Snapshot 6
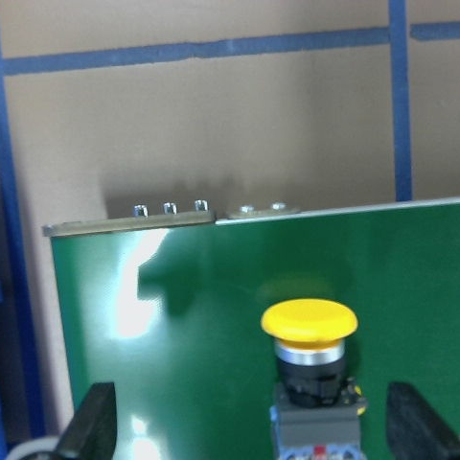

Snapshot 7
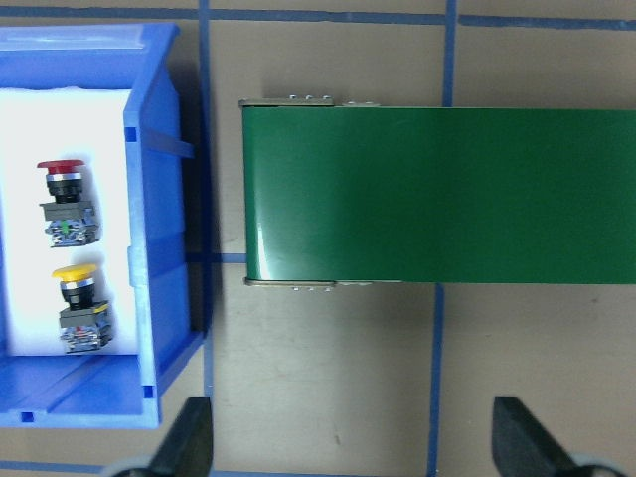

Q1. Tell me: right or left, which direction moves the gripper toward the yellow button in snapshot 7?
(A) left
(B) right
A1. A

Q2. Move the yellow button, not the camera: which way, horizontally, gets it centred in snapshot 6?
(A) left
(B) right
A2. A

